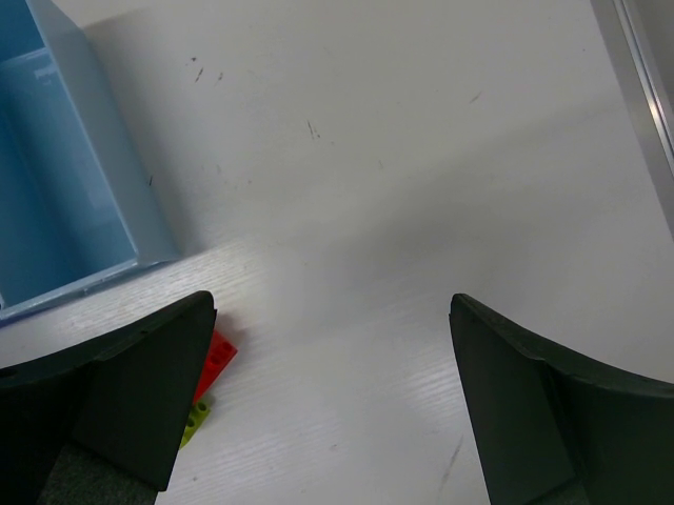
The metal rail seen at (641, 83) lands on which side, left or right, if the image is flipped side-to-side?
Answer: left
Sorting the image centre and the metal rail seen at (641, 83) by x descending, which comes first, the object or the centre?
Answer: the object
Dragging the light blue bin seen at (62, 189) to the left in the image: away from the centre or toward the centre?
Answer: away from the centre
